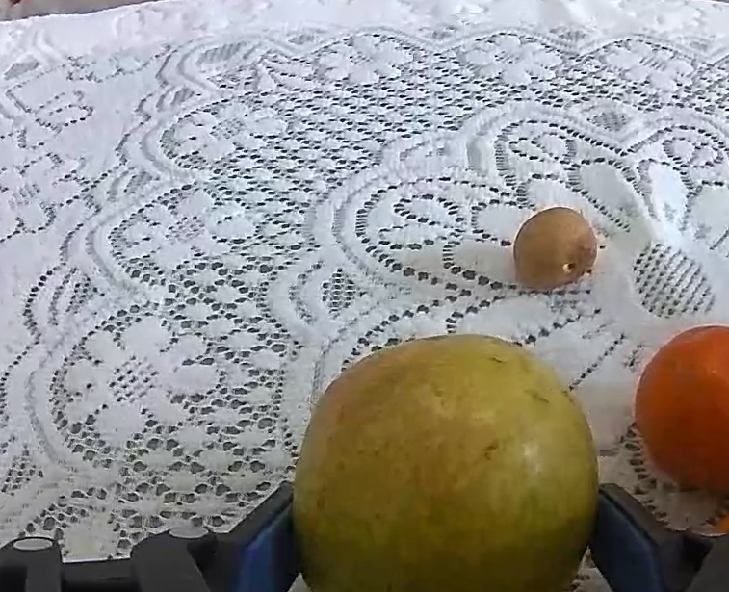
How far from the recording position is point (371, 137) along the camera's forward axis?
30.7 cm

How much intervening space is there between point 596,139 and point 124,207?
20.1 cm

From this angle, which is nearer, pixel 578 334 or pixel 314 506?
pixel 314 506

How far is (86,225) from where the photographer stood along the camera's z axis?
277mm

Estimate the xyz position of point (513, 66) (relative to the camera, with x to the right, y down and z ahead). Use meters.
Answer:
(0.073, -0.117, 0.347)

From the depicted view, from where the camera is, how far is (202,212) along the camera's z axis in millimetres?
276

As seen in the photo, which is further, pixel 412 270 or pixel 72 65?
pixel 72 65

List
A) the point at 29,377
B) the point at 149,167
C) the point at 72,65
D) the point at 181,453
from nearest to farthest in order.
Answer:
the point at 181,453
the point at 29,377
the point at 149,167
the point at 72,65

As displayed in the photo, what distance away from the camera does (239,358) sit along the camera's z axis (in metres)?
0.22

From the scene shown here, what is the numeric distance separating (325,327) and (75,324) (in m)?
0.09

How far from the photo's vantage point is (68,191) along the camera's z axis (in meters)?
0.30

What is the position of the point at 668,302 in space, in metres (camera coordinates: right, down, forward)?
(0.100, 0.002, 0.222)

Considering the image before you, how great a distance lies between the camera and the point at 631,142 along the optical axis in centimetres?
29.1

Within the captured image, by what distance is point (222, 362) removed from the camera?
0.22 meters

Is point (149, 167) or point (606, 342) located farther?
point (149, 167)

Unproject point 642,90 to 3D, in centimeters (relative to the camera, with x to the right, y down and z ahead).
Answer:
(13.5, -10.3, 32.7)

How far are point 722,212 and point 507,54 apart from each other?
154mm

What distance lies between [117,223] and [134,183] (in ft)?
0.09

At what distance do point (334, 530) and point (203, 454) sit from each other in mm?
86

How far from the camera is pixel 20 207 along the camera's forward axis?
0.29 metres

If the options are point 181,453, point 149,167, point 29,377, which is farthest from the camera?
point 149,167

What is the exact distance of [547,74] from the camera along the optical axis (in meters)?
0.34

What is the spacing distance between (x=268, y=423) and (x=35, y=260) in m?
0.13
